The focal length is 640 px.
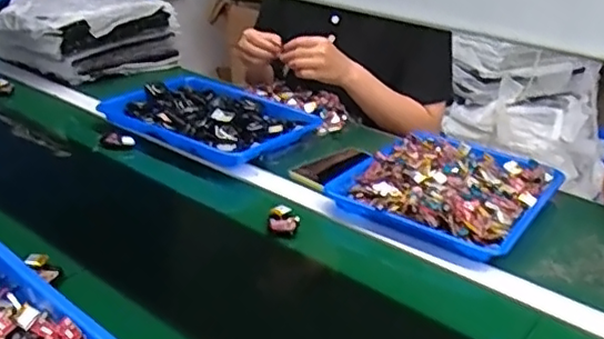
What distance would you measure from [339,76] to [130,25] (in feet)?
1.471

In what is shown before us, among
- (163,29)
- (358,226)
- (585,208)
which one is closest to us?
(358,226)

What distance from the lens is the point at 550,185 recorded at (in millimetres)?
913

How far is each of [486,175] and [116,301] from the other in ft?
1.776

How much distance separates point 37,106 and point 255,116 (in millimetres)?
463

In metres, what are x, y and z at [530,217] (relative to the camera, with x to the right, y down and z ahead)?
(0.284, 0.060, 0.827)

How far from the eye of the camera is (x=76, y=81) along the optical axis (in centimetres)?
122.5

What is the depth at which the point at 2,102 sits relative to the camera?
1.208 metres

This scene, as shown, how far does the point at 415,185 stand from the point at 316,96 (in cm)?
31.3

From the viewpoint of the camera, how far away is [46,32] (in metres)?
1.121

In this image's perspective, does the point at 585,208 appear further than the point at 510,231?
Yes

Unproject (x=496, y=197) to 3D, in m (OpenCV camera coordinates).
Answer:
(0.256, 0.037, 0.870)

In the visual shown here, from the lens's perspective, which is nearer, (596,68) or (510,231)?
(510,231)

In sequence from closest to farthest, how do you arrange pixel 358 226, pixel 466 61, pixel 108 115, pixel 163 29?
pixel 358 226 → pixel 108 115 → pixel 163 29 → pixel 466 61

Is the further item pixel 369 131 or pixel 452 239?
pixel 369 131

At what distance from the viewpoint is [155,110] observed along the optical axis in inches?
43.04

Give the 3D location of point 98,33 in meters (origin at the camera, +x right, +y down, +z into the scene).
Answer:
(-0.388, -0.258, 1.187)

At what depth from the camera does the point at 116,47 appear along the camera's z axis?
49.22 inches

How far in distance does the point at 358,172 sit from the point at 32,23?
67.6 centimetres

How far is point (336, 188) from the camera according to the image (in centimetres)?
87.2

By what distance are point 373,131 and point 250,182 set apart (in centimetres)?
31.7

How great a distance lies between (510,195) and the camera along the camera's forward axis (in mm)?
894

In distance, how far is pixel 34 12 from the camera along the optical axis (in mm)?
1225
